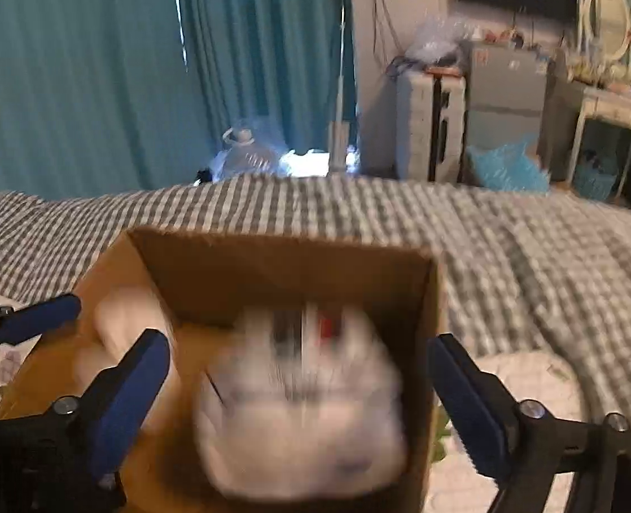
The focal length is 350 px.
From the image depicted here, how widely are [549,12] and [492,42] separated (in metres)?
0.543

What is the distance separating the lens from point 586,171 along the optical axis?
4.414 feet

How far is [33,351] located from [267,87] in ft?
6.474

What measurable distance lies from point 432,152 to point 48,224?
1.494 metres

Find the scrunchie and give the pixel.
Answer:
(125, 316)

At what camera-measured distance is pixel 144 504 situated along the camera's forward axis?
0.172 meters

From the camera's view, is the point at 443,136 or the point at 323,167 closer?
the point at 443,136

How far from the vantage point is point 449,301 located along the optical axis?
300 mm

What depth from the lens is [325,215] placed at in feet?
1.243

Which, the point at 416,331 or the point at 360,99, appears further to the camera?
the point at 360,99

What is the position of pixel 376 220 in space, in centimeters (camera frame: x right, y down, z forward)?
(6.6, -3.8, 37.2)

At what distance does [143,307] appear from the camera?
0.250m

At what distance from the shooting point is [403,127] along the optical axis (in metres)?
1.554

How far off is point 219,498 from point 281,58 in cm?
200.1

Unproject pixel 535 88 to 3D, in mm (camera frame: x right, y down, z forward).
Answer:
(1014, -741, 1209)

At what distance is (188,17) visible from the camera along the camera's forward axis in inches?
59.93

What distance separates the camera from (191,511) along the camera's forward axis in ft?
0.566

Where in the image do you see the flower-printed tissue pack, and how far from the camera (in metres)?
(300,412), 0.166 metres

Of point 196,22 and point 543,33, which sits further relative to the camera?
point 196,22
